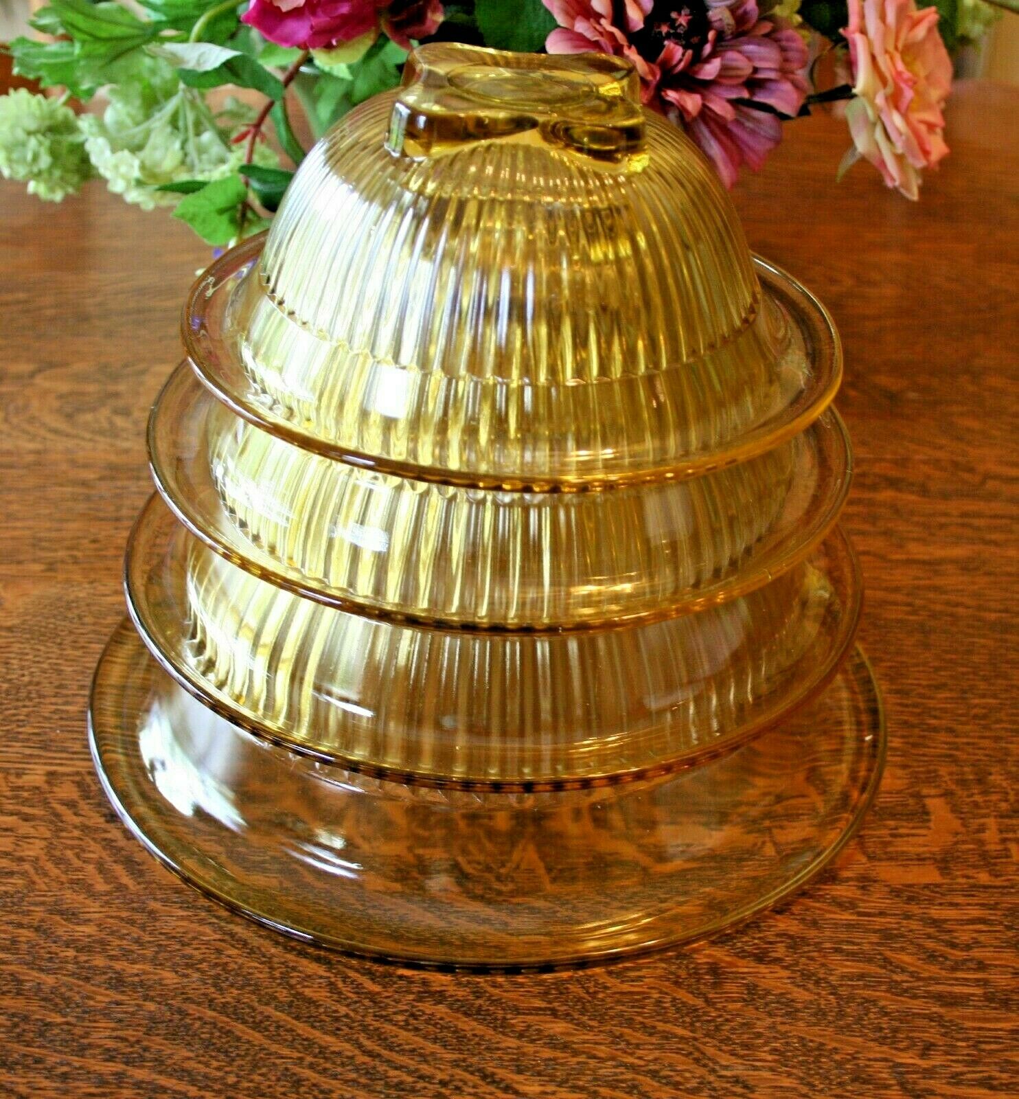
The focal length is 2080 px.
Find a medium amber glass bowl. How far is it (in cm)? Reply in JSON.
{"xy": [490, 674], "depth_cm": 72.5}
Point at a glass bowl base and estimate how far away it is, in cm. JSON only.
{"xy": [479, 840], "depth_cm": 75.7}
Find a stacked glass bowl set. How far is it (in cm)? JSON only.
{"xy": [492, 545], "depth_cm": 71.0}
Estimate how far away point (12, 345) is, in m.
1.018
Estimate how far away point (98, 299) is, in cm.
106.6
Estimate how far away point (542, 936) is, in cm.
72.3
